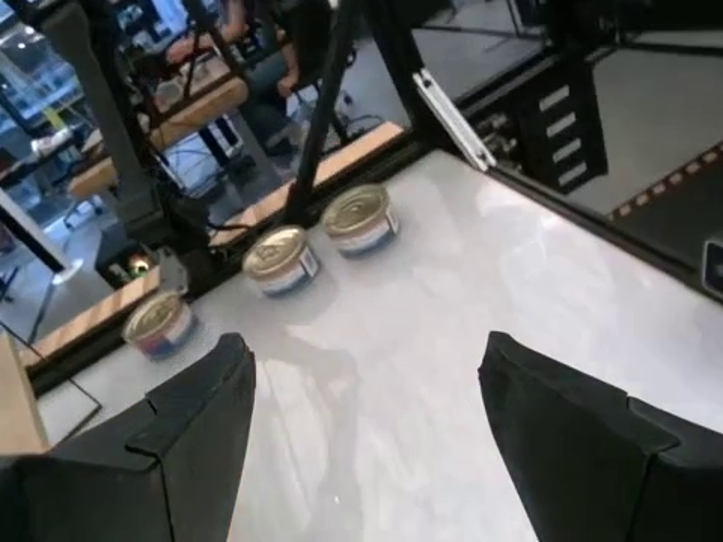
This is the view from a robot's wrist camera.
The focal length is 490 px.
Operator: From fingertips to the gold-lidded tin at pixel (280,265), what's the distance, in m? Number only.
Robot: 0.444
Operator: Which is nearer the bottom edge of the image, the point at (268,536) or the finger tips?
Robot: the point at (268,536)
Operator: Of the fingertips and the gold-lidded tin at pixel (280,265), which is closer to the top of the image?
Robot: the gold-lidded tin at pixel (280,265)
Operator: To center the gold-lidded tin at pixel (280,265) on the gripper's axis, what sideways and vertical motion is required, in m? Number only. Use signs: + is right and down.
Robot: [-0.057, 0.121]
